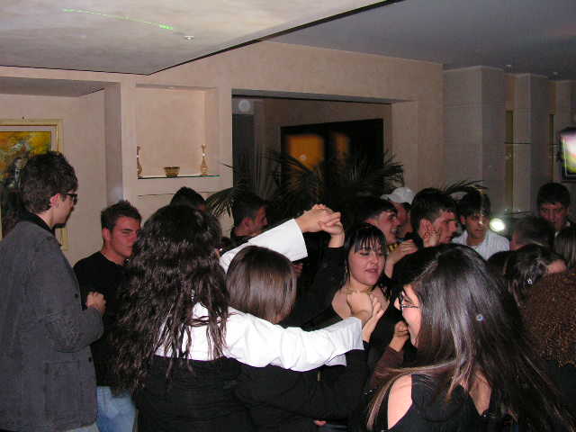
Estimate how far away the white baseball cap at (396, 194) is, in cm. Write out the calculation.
Edges: (381, 196), (413, 198)
True span ≈ 19.3 cm
Span in the image = √((413 - 381)² + (198 - 196)²) = 32 px
Focal length ≈ 600 px
Depth = focal length × true span / span in the image = 600 × 19.3 / 32 = 361.9 cm
